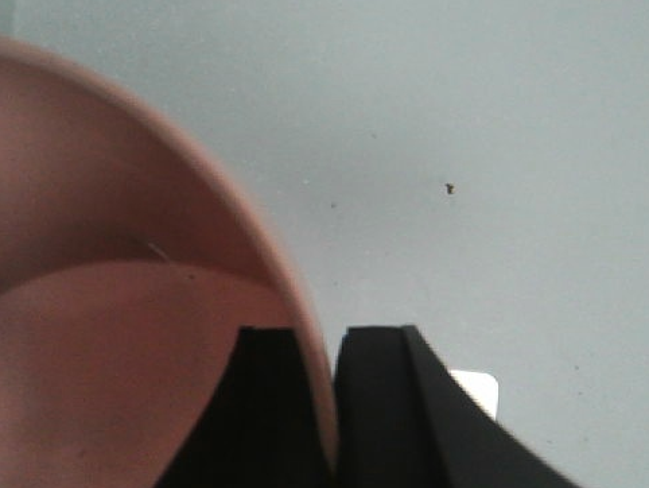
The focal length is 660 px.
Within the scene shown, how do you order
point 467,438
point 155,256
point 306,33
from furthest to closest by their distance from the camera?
point 306,33 → point 155,256 → point 467,438

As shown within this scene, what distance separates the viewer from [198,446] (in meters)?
0.081

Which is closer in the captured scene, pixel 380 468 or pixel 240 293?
pixel 380 468

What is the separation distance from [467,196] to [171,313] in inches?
4.49

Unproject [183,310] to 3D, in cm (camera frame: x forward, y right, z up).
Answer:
(16.0, -3.4, -1.6)

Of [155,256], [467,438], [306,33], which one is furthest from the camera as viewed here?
[306,33]

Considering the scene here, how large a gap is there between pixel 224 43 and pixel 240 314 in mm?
106

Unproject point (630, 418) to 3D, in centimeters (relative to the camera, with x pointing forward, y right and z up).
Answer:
(23.0, 10.4, -5.9)

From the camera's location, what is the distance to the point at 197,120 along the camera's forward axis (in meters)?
0.220

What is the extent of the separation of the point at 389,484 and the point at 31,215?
107 millimetres

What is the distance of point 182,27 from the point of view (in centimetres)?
22.3

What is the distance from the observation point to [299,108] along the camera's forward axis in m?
0.221

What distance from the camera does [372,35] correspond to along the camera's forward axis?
0.225m

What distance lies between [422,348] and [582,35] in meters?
0.170

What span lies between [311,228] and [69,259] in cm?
8.6

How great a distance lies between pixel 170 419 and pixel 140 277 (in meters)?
0.034

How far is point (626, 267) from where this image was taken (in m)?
0.229

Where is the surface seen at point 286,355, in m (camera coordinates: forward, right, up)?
(0.101, -0.006, -0.017)

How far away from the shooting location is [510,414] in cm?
23.0

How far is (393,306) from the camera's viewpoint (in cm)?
22.6

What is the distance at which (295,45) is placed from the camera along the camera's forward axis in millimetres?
222

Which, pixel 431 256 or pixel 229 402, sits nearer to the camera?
pixel 229 402

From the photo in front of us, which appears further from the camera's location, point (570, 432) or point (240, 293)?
point (570, 432)
